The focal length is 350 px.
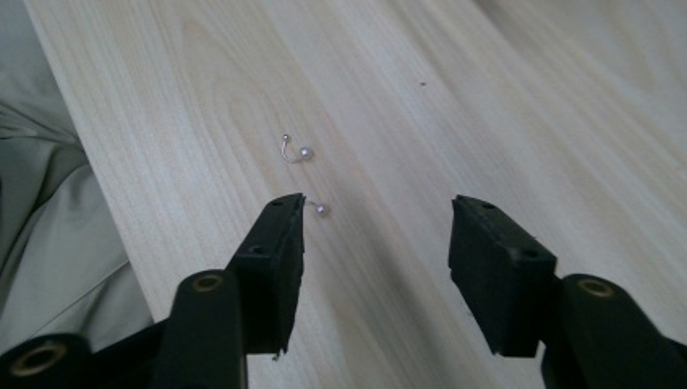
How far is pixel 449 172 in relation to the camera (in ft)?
0.499

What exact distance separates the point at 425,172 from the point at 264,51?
0.096 meters

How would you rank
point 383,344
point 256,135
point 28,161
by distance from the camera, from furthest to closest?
1. point 28,161
2. point 256,135
3. point 383,344

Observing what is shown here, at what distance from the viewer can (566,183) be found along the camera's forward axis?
14.9cm

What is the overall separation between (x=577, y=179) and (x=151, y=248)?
18.4cm

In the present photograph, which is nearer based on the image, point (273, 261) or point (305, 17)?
point (273, 261)

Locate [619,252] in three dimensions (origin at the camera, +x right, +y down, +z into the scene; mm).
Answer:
(113, 24, 142)

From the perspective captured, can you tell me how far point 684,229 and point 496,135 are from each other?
83mm

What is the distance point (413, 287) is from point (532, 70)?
0.114 metres

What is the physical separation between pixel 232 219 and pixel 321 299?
0.051 meters

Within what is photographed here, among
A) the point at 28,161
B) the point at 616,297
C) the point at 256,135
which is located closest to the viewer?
the point at 616,297

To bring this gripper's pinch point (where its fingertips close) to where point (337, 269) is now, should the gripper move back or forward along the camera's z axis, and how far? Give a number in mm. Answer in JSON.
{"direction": "forward", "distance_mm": 32}

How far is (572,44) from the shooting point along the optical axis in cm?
16.5

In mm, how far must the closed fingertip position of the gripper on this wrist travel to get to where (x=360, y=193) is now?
40

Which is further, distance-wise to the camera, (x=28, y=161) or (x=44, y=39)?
(x=28, y=161)

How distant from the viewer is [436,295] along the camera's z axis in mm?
141

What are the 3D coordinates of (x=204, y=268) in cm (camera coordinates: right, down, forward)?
(-5.8, 3.1, 14.7)

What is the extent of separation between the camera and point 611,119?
6.14 inches

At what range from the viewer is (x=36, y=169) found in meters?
0.256

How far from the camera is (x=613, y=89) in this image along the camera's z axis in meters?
0.159

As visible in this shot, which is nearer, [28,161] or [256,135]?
[256,135]

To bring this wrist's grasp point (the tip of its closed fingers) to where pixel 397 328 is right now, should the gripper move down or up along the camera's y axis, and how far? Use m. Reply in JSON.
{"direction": "down", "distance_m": 0.046}

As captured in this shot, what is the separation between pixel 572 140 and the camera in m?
0.154

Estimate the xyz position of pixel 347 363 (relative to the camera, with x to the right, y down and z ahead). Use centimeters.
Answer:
(0.2, 6.6, 13.6)

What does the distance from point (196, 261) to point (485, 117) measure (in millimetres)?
140

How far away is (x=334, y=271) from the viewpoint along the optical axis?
144 millimetres

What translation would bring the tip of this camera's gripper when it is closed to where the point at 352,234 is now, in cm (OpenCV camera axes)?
(-0.5, 1.0, 3.5)
